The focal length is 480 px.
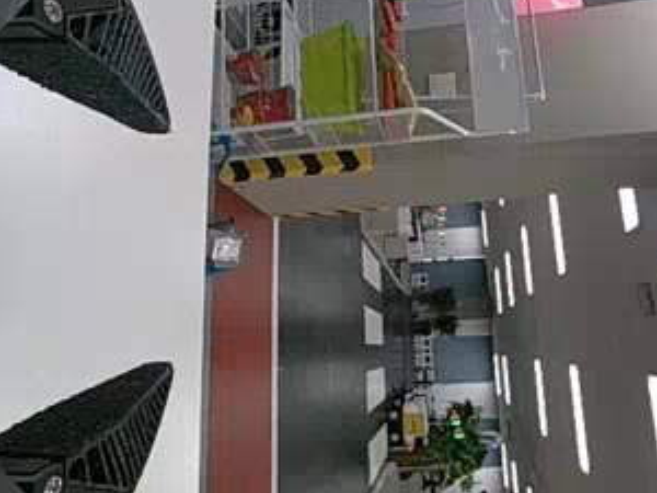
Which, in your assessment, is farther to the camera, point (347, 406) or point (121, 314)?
point (347, 406)

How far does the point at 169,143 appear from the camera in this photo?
539mm

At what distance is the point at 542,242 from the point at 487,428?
5395 mm

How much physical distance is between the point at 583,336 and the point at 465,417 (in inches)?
194.84

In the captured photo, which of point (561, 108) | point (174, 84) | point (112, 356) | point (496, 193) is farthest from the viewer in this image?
point (496, 193)

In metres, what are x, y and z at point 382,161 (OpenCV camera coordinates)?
(0.272, -0.429, 2.379)

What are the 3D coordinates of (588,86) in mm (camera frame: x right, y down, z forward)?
(1203, -742, 2120)

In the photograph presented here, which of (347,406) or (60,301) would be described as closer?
(60,301)

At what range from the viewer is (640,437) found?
4011 millimetres

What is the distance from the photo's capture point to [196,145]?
1.964 ft

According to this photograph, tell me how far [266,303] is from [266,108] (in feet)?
5.79

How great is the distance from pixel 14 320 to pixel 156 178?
0.711 feet

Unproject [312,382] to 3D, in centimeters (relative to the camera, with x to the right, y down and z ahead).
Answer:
(-13.8, 118.1, 415.2)

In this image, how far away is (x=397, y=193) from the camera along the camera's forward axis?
2.79 metres

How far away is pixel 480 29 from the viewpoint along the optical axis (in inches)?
71.10

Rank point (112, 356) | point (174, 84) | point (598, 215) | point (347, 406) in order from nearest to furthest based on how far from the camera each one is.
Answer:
1. point (112, 356)
2. point (174, 84)
3. point (598, 215)
4. point (347, 406)

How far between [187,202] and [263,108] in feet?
4.27

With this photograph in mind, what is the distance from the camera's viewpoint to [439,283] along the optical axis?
11.41 meters

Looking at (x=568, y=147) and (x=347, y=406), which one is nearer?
(x=568, y=147)

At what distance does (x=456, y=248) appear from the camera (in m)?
11.19

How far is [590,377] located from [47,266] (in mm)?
6076

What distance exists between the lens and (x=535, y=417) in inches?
337.51

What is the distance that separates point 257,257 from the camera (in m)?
3.17
